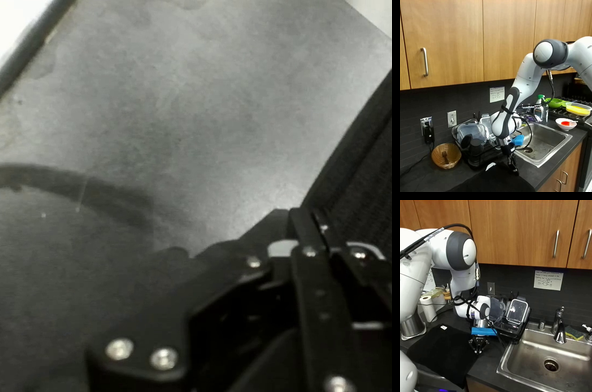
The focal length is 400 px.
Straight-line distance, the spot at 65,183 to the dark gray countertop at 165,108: fifty-one millimetres.
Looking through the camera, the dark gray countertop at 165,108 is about one hundred seventy-three millimetres away.
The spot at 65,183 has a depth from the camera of one hundred sixty-five millimetres.
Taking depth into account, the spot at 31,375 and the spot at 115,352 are eighty-eight millimetres apart.
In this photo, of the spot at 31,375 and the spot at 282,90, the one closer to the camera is the spot at 31,375.
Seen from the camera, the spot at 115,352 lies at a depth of eighty-six millimetres.
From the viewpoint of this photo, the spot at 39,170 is one hundred sixty-four millimetres away.
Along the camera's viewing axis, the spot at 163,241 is one hundred sixty-seven millimetres out.
